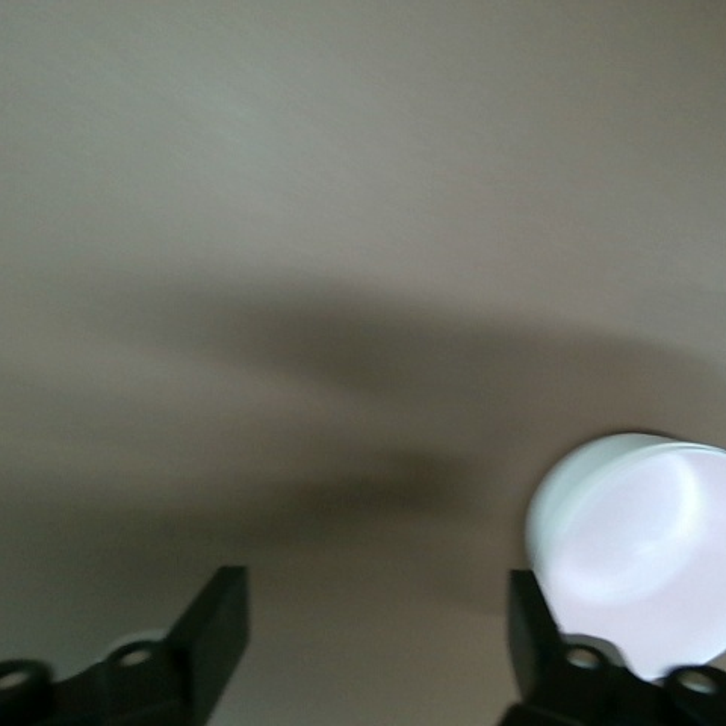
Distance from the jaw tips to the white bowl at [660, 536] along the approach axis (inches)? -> 6.0 in.
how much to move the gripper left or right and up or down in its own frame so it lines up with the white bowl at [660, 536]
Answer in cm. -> Right by 14.5 cm, down by 4.3 cm.
